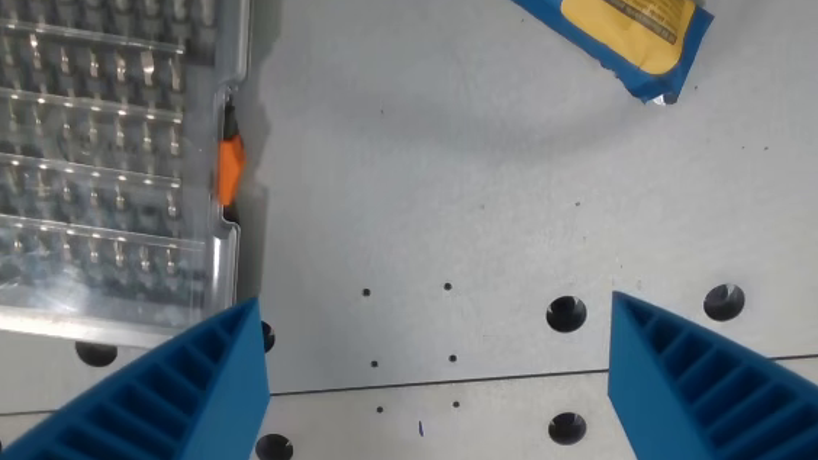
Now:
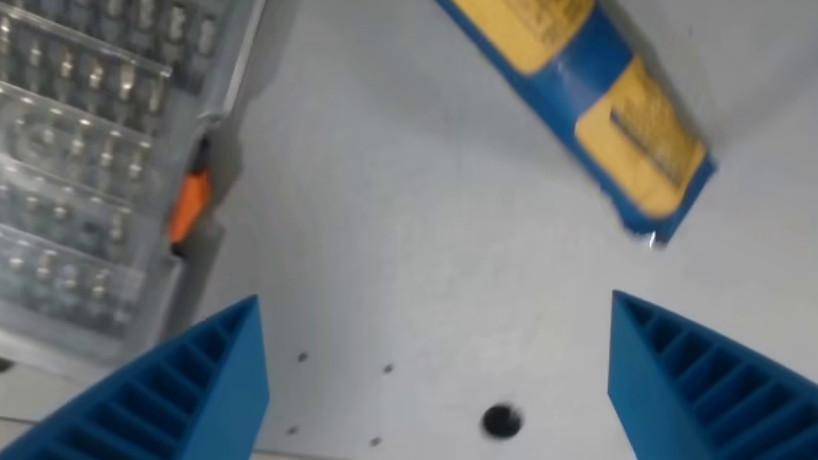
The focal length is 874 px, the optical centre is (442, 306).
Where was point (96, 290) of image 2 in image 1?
[169, 266]
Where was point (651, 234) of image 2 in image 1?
[660, 97]
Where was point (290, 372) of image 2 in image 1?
[357, 310]
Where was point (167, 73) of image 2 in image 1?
[181, 50]
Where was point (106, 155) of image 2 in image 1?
[147, 140]
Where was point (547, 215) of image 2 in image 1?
[560, 103]
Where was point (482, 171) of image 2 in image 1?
[488, 76]
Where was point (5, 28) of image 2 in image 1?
[34, 43]
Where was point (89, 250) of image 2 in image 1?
[153, 230]
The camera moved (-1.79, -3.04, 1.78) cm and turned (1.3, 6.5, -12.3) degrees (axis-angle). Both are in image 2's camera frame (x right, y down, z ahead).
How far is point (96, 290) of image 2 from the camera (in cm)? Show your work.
Same point in image 1: (169, 266)
Lens distortion: small
With the camera's turn undone = (169, 266) rotated by (-1.3, -6.5, 12.3) degrees = (71, 214)
Shift in y = 214 − 290 = -76 px
Pixels from centre = 214 − 306 = -92 px
Depth = (focal length × move down − pixels from centre × move ahead) / shift = (874 × (-3.04) − (-92) × 1.78) / (-76) = (-2656.96 − (-163.76)) / (-76) = -2493.2 / (-76) = 32.8 cm
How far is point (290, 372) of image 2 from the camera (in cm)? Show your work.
Same point in image 1: (357, 310)
Lens distortion: small
With the camera's turn undone = (357, 310) rotated by (-1.3, -6.5, 12.3) degrees = (255, 301)
Shift in y = 301 − 372 = -71 px
Pixels from centre = 301 − 306 = -5 px
Depth = (focal length × move down − pixels from centre × move ahead) / shift = (874 × (-3.04) − (-5) × 1.78) / (-71) = (-2656.96 − (-8.9)) / (-71) = -2648.06 / (-71) = 37.3 cm
